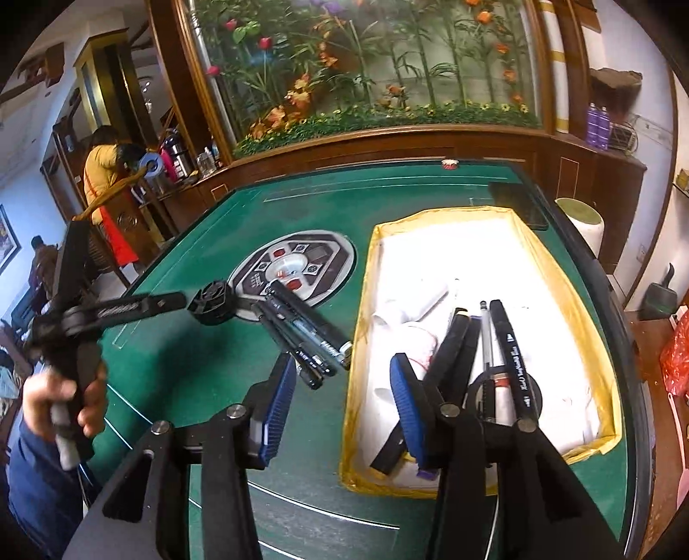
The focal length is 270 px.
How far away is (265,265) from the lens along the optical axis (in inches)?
15.26

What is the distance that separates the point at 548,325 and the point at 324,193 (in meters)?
0.497

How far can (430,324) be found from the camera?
23.6 cm

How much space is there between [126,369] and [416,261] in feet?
1.445

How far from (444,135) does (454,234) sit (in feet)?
3.349

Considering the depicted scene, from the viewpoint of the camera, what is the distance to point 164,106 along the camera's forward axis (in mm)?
2936

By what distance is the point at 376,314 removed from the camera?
229 mm

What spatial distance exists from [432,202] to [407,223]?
0.471ft

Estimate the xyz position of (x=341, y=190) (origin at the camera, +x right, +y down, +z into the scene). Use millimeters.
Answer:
(-4, -213, 541)

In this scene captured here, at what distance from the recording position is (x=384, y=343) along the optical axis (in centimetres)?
21.8

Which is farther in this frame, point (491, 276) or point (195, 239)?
point (195, 239)

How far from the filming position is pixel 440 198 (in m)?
0.427

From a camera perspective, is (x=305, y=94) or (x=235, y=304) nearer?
(x=235, y=304)

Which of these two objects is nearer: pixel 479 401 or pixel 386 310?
pixel 479 401

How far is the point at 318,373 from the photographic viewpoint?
22.7 centimetres

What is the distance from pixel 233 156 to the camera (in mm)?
1405

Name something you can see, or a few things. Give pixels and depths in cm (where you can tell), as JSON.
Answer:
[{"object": "white stool", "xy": [581, 220]}, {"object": "plant display", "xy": [366, 86], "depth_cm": 102.5}, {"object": "yellow-rimmed tray", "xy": [366, 345], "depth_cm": 21.5}, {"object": "round black tape roll", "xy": [504, 394], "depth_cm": 15.8}]

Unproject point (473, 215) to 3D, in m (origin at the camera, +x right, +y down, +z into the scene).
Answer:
(0.163, -0.094, 0.295)
